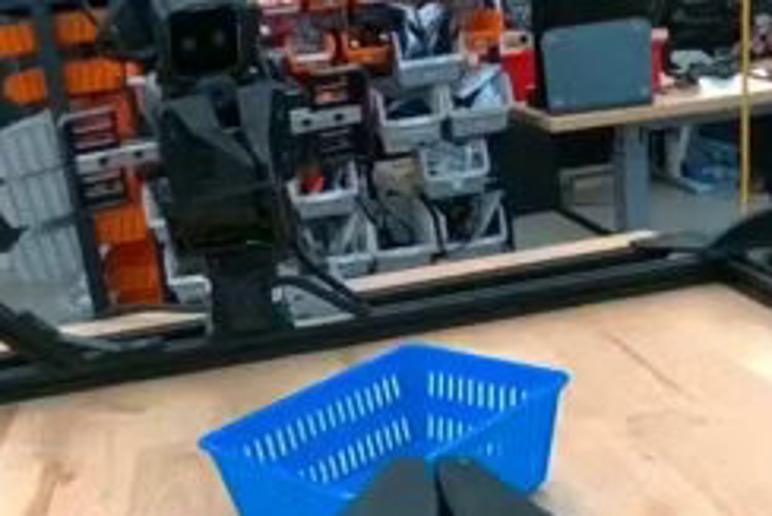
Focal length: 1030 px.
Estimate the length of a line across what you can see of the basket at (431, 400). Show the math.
True size ≈ 16.3 cm
Edges: (224, 486), (556, 394)
Size in pixels = √((556 − 224)² + (486 − 394)²) = 345 px
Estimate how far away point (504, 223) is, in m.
2.341
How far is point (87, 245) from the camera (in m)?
2.589
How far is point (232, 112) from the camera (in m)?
0.585
